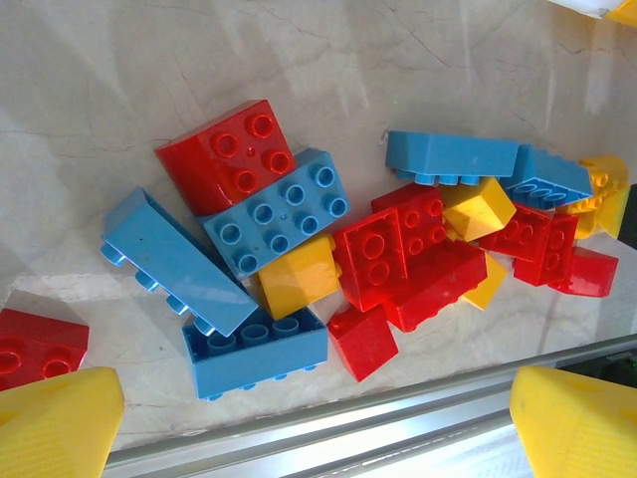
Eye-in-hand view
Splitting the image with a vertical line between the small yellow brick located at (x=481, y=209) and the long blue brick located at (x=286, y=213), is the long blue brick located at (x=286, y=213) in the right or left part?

Left.

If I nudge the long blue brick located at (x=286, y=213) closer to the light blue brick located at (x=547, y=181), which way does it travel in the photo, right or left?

Right.

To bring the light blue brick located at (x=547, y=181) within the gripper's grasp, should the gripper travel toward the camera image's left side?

No.

